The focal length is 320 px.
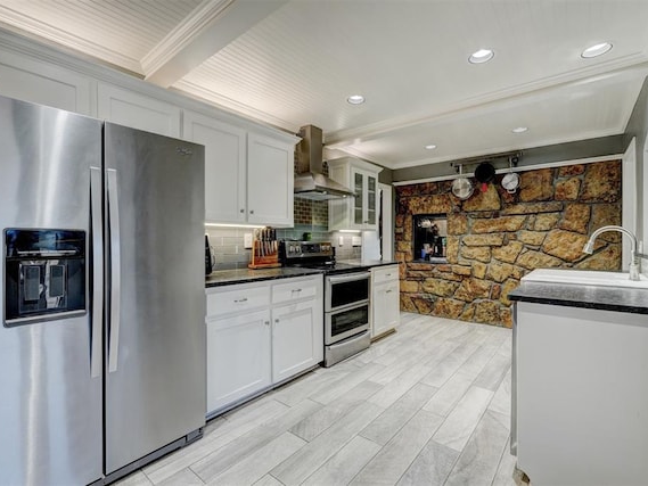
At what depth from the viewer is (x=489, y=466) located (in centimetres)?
171

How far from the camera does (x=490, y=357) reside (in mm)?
3260

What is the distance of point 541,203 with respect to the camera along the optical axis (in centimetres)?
414

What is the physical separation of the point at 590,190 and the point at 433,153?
6.52ft

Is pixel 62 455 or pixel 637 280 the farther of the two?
pixel 637 280

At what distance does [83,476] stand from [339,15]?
278 cm

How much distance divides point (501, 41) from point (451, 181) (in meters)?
2.89

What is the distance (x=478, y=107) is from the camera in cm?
297

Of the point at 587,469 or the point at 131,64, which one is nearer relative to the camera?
the point at 587,469

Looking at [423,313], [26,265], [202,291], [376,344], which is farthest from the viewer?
[423,313]

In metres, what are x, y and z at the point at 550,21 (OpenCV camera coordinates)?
(1.39, -1.36, 1.92)

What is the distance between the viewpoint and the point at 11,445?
1.32 meters

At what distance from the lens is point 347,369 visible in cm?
302

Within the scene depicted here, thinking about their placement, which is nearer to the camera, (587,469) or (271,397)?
(587,469)

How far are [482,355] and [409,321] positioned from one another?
1.50 meters

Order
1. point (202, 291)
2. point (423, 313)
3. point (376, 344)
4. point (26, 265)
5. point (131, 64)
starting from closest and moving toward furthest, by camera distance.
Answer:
point (26, 265)
point (202, 291)
point (131, 64)
point (376, 344)
point (423, 313)

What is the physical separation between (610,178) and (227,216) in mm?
4355

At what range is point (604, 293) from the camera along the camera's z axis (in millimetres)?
1578

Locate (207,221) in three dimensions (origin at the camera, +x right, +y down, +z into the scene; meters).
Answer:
(-0.93, -0.17, 2.56)

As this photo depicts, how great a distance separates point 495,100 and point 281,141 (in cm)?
204

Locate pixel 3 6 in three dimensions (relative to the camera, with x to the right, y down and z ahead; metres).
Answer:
(-1.82, -1.35, 1.84)

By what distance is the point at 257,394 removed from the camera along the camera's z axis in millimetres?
2478

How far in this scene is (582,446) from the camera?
138cm
